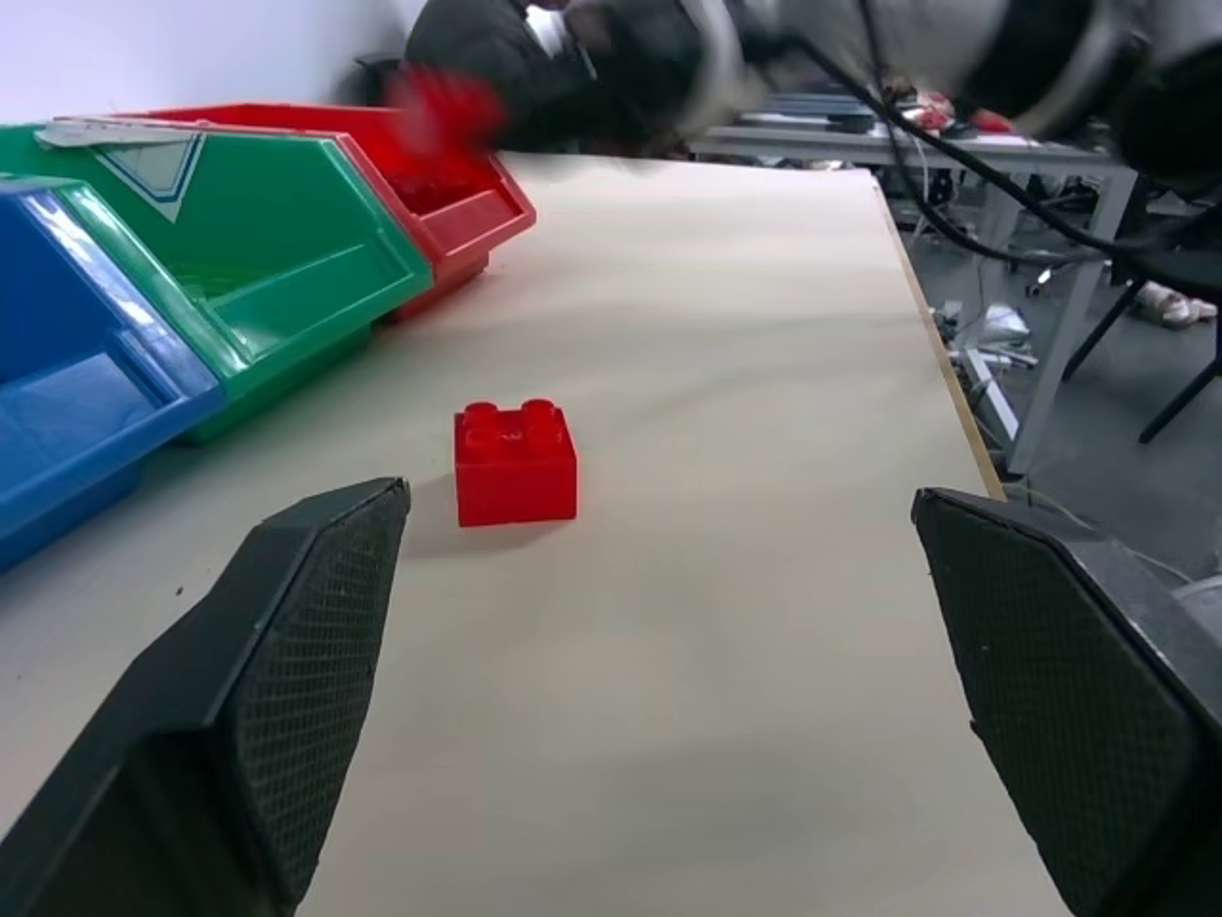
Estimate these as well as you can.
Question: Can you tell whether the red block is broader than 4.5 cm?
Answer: no

